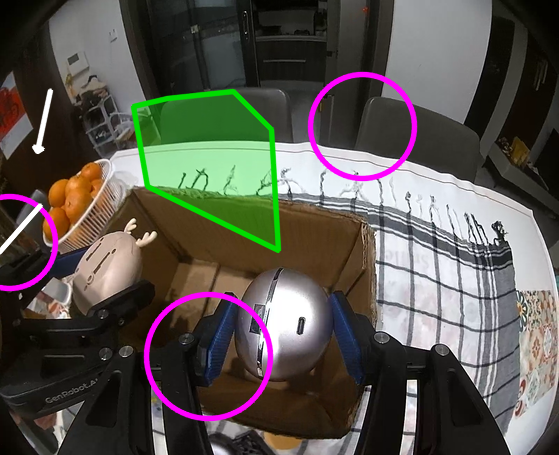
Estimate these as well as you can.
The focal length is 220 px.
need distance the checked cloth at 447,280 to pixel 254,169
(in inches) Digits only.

15.9

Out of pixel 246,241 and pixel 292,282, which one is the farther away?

pixel 246,241

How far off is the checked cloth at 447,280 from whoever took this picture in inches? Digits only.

10.5

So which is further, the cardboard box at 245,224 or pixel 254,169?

pixel 254,169

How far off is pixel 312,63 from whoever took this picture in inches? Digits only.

84.9

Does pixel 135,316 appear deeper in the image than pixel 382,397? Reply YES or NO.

YES

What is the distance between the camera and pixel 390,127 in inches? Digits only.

16.1

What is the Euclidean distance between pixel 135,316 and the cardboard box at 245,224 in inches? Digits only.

4.6

